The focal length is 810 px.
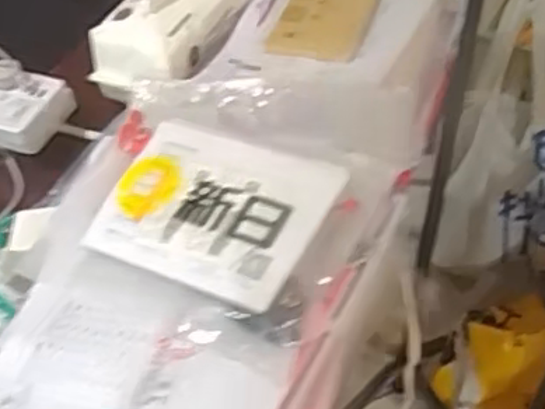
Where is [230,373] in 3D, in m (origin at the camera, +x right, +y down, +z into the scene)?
(-0.028, 0.114, 0.555)

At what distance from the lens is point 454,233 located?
1.483 m

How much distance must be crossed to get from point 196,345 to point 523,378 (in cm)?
84.8

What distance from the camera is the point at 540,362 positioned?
1249 mm

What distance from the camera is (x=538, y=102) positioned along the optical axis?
130.8cm

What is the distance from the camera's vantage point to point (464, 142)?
1368 mm

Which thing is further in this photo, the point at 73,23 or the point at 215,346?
the point at 73,23

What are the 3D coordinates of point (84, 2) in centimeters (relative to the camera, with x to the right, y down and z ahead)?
(-27.7, -30.0, 119.5)

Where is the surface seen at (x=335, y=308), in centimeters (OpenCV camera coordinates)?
(4.7, 7.7, 60.5)

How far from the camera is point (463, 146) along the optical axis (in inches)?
53.85

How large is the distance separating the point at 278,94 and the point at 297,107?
0.021 metres

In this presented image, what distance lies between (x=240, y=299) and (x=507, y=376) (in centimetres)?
84.5

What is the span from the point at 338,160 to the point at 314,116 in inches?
3.85

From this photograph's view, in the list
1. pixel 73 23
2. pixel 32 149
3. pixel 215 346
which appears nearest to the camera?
pixel 215 346

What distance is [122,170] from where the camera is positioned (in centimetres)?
70.0

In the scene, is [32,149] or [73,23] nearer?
[32,149]

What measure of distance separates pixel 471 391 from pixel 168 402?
2.956 ft

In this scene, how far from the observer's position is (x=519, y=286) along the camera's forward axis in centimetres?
146.2

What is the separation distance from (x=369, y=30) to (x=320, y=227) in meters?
0.276

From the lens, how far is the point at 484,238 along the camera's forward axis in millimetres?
1455

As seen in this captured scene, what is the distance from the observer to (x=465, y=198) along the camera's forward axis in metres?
1.427

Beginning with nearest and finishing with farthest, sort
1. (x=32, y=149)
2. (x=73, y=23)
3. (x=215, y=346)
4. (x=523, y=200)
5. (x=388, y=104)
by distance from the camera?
(x=215, y=346), (x=388, y=104), (x=32, y=149), (x=73, y=23), (x=523, y=200)

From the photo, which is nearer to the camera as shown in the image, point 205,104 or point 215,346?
point 215,346
